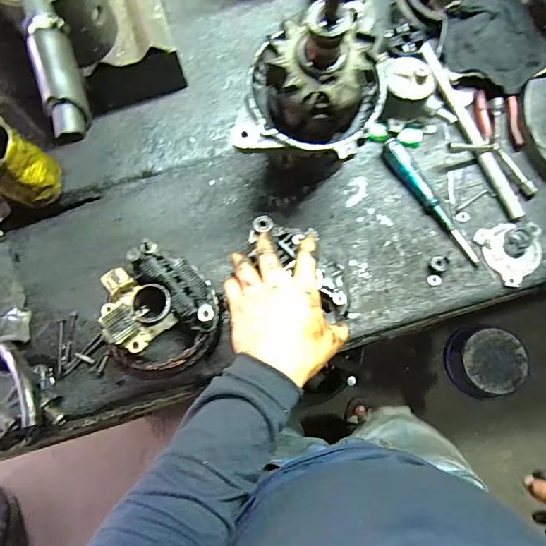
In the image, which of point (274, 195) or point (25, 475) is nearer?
point (274, 195)

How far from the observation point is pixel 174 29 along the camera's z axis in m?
0.586

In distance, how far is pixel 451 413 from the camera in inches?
49.55

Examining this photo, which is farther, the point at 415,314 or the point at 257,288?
the point at 415,314

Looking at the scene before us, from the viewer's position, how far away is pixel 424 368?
127.3 centimetres

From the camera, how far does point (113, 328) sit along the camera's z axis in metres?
0.401

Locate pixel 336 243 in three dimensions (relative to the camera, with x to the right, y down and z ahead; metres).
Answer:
(0.085, -0.039, 0.533)

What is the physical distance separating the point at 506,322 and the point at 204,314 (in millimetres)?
1114

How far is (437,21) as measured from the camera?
0.555 metres

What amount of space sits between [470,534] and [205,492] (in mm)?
176

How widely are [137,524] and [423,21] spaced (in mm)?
672

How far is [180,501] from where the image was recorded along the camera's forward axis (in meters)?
0.289

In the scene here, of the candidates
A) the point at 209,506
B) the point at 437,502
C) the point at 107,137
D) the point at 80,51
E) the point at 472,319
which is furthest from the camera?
the point at 472,319

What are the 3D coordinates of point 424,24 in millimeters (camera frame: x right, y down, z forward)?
(212, -348, 558)

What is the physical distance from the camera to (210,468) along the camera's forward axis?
302 millimetres

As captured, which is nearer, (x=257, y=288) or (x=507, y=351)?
(x=257, y=288)

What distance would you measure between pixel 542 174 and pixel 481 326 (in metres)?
0.786

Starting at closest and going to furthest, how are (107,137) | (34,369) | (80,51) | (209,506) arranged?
(209,506)
(80,51)
(34,369)
(107,137)

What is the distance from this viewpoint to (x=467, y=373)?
121.2 centimetres

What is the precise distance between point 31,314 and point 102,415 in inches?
6.43

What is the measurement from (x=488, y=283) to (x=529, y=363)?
0.905m

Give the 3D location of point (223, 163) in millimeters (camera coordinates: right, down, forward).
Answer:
(-68, -152, 553)

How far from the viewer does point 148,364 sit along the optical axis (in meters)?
0.450
